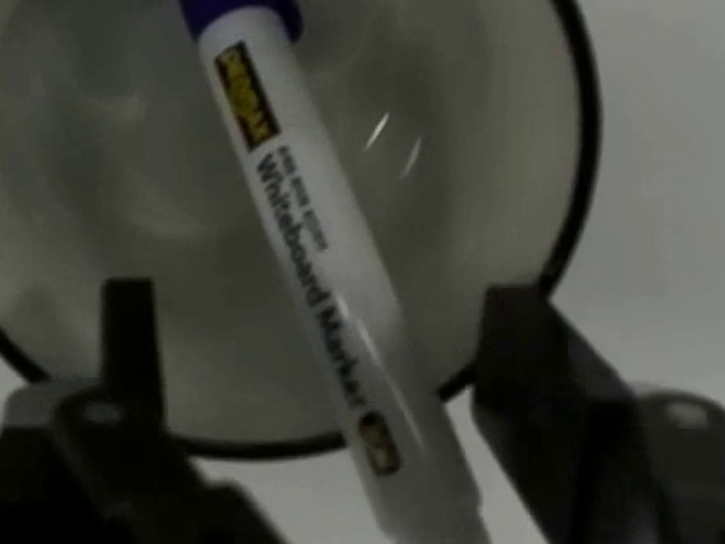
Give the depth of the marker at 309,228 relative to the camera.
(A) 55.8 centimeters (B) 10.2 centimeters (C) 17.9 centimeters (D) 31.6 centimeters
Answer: (C) 17.9 centimeters
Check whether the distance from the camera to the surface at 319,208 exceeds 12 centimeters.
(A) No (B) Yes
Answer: (B) Yes
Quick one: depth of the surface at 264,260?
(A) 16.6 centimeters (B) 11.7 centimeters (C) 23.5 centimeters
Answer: (C) 23.5 centimeters
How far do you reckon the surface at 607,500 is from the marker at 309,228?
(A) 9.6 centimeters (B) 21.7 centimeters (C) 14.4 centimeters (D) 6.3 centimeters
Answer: (D) 6.3 centimeters
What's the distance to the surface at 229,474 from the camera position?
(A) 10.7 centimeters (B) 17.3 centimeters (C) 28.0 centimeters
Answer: (C) 28.0 centimeters
